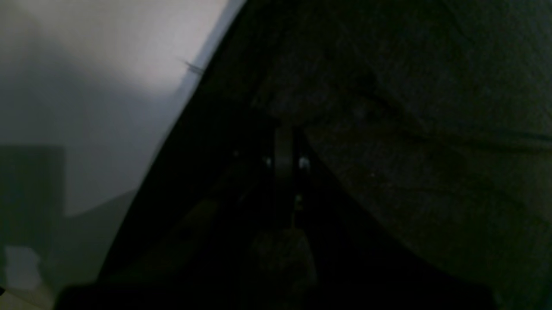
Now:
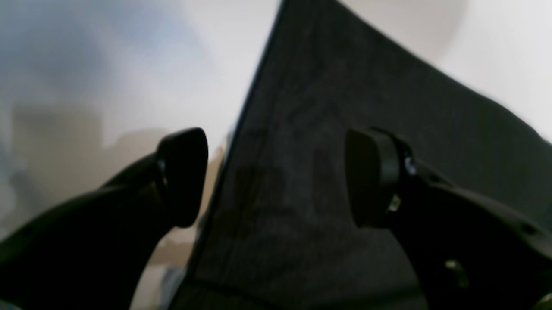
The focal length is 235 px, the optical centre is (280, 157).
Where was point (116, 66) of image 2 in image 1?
out of view
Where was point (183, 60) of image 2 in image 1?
out of view
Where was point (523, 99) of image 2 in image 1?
out of view
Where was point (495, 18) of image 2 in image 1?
out of view
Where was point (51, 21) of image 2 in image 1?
out of view
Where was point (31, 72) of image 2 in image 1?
out of view
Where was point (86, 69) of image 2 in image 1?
out of view
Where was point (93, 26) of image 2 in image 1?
out of view
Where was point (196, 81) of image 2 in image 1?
out of view
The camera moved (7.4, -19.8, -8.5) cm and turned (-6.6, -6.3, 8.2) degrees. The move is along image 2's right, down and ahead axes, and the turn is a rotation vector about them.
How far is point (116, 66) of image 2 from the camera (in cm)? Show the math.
Same point in image 1: out of view, so can't triangulate
Depth by eye ≈ 15.9 cm
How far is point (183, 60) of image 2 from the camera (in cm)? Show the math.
Same point in image 1: out of view, so can't triangulate
Depth by eye ≈ 16.5 cm
